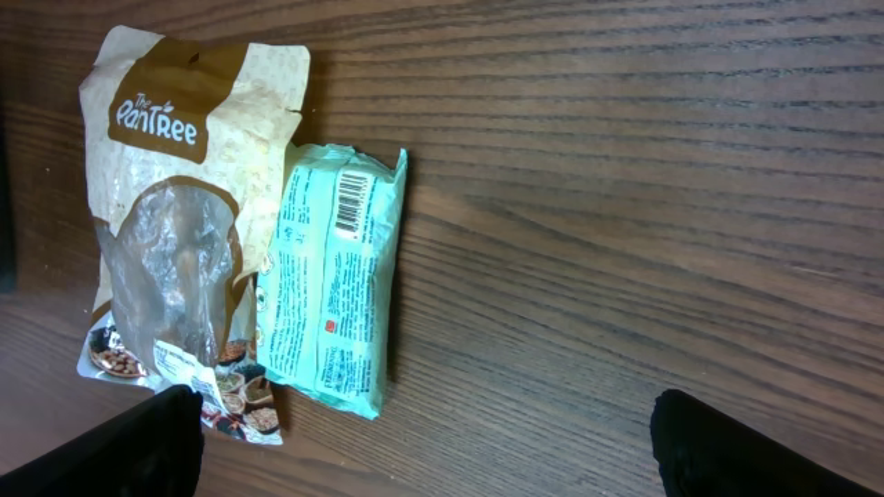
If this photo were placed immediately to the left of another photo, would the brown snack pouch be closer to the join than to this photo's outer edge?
no
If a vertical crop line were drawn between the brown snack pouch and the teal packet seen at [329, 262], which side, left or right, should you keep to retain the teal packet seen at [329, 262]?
right
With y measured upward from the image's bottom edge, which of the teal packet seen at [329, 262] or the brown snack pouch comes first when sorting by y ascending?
the teal packet
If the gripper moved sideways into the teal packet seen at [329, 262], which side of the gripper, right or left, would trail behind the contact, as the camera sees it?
right
